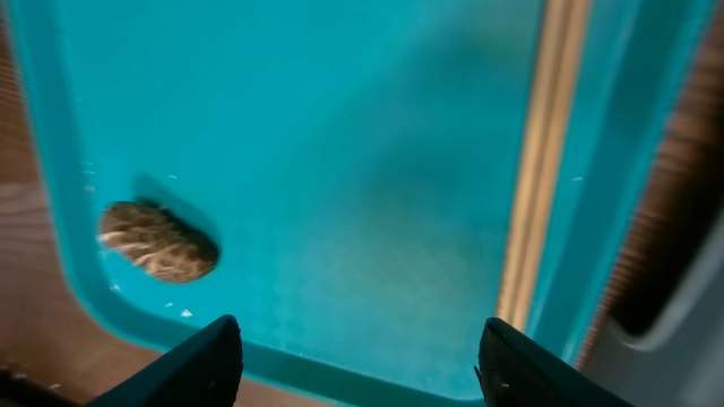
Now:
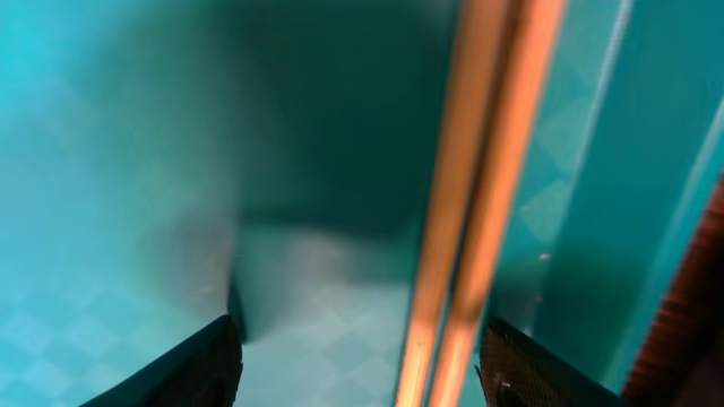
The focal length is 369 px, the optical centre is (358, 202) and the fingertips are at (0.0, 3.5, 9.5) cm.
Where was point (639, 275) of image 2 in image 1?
[618, 200]
